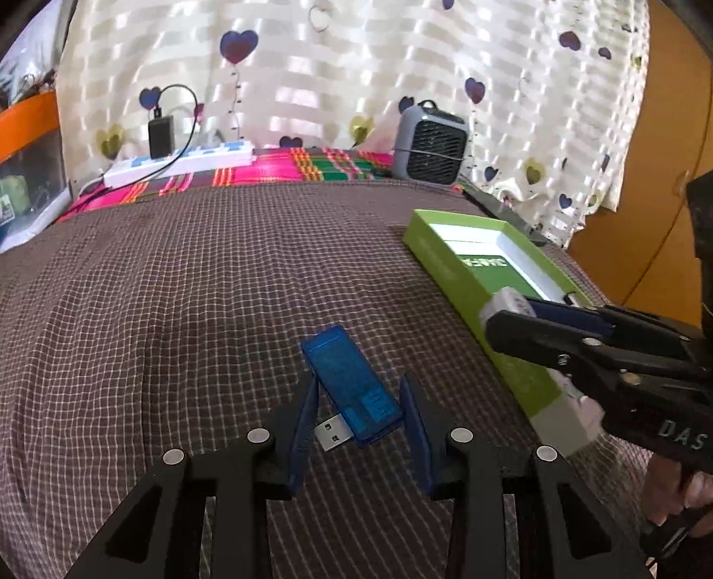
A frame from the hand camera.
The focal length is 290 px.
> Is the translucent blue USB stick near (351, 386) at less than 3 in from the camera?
no
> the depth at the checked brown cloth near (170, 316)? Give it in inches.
6.6 in
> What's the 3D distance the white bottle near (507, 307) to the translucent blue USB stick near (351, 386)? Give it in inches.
3.0 in
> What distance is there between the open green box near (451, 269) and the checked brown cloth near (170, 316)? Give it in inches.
8.3 in
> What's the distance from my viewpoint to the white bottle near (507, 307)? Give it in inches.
4.6 in
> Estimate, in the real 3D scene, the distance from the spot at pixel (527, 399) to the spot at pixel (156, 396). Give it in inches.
8.9 in
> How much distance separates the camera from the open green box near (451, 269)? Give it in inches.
8.7 in
